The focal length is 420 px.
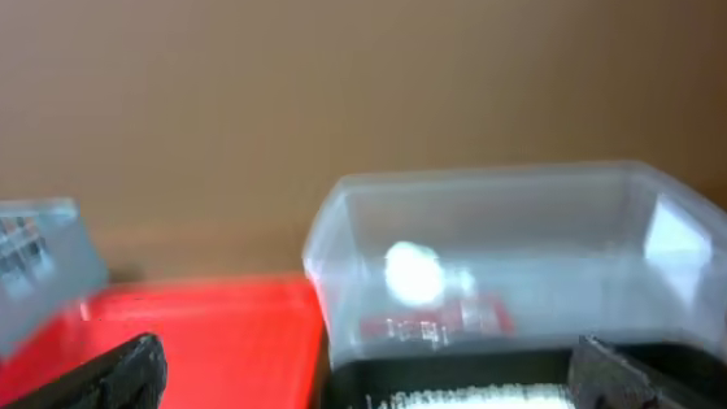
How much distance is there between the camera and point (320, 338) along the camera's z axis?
15.20 inches

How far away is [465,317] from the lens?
371 mm

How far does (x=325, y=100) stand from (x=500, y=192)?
0.902ft

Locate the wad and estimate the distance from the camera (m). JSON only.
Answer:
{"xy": [413, 273], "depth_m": 0.415}

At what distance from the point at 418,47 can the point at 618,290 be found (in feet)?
1.205

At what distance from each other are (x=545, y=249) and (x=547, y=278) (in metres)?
0.043

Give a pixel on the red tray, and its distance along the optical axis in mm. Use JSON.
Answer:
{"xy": [204, 331], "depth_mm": 424}

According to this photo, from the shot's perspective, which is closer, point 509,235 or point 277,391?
point 277,391

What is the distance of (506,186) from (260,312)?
0.952 ft

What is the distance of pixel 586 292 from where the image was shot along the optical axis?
404mm

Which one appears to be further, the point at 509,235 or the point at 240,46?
the point at 240,46

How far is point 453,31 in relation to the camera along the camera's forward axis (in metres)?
0.538

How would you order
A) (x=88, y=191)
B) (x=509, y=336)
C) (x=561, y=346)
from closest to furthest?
1. (x=561, y=346)
2. (x=509, y=336)
3. (x=88, y=191)

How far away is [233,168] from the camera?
2.066 feet

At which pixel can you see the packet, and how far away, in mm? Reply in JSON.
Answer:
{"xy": [449, 321], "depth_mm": 364}

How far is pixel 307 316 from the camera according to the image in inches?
16.87

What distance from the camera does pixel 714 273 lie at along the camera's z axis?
26.9cm

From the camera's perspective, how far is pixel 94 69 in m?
0.582

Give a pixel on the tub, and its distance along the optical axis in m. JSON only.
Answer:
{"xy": [527, 229], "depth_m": 0.458}

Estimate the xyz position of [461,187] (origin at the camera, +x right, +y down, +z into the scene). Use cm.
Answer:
(10.4, -1.8, 44.6)

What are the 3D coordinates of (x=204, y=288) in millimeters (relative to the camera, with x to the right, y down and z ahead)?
(-179, 95, 476)
